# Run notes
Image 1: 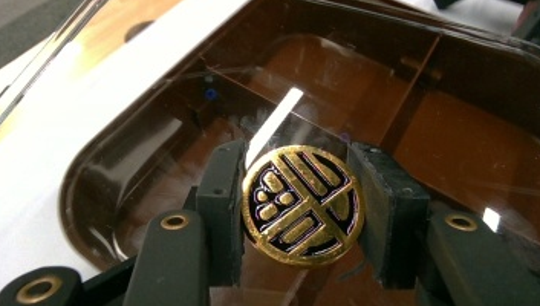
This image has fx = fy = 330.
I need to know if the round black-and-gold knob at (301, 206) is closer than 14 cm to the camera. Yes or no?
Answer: yes
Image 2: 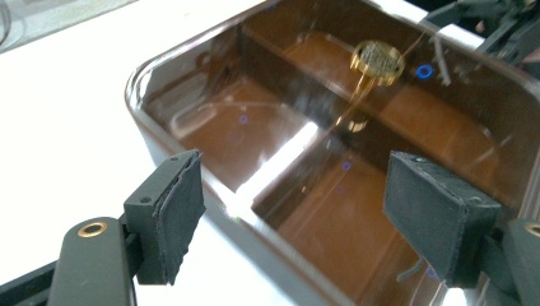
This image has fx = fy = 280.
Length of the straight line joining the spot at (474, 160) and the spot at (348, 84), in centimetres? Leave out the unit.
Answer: 13.7
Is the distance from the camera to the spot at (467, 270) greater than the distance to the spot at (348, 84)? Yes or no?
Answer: no
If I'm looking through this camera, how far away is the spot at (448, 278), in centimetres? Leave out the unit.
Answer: 6.9
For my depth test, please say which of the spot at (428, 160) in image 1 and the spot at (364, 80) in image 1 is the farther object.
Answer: spot at (364, 80) in image 1
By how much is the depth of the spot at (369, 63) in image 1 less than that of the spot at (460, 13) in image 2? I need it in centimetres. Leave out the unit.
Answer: 4.5
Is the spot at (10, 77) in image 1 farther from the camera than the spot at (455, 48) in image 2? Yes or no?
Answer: yes
